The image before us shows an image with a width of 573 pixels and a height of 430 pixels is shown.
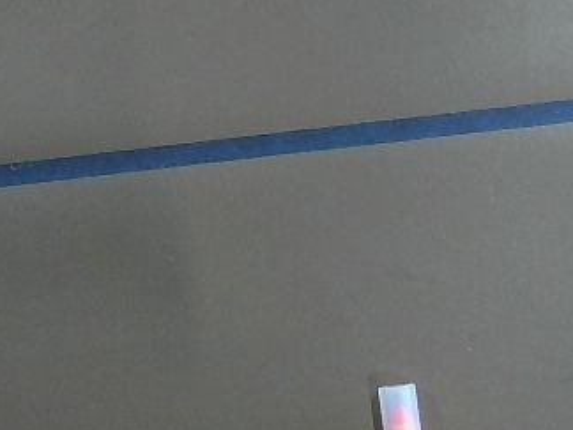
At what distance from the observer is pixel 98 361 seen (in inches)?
13.94

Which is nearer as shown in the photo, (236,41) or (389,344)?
(389,344)

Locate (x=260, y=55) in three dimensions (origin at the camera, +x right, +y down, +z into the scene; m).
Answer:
(-0.011, -0.071, 0.372)

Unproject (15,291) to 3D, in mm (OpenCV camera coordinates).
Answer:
(-117, 33, 362)

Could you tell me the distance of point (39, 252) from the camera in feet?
1.19

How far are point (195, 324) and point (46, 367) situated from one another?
0.216 ft

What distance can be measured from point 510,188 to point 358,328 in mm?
90

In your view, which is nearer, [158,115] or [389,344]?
[389,344]

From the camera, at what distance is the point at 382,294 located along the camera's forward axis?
350mm

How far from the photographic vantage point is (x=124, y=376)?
352 millimetres

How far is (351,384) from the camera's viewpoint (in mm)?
345

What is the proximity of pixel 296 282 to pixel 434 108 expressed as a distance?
0.320 ft

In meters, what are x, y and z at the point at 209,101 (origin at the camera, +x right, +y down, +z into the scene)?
(-0.034, -0.050, 0.370)

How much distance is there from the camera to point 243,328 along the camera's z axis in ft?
1.16

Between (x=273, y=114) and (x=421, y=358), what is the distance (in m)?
0.12

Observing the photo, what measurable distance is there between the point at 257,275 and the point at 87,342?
3.07 inches

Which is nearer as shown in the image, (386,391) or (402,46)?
(386,391)

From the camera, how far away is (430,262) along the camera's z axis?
13.83 inches

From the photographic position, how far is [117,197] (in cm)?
36.5

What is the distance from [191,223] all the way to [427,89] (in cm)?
11.9

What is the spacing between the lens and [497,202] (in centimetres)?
35.3
